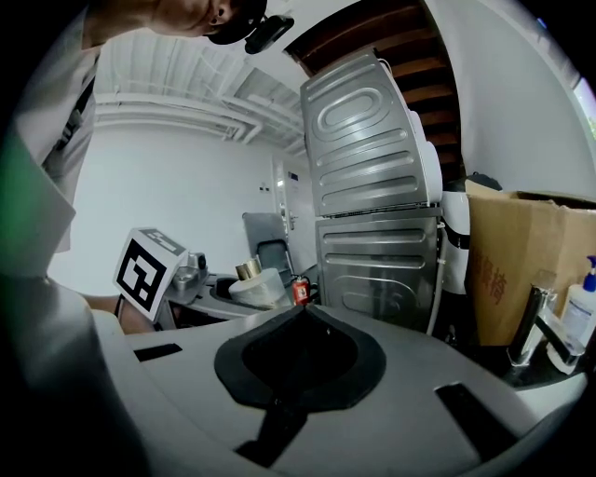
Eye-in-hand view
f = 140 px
Q1. What is the distance between the spot at (222, 205) and the spot at (388, 191), measured point to point? Use cm.
A1. 177.9

Q2. What is the distance between the spot at (237, 163) and the spot at (398, 136), measured point to point? Use cm.
A2. 200.2

Q3. What is the distance between the spot at (324, 135) and the spot at (379, 237), measured point to point? Use cm.
A3. 51.5

Q4. please estimate depth for the spot at (398, 136)
Use cm.
A4. 37.6

Q5. Which is nearer in depth, the spot at (237, 163) or the spot at (379, 237)?
A5. spot at (379, 237)

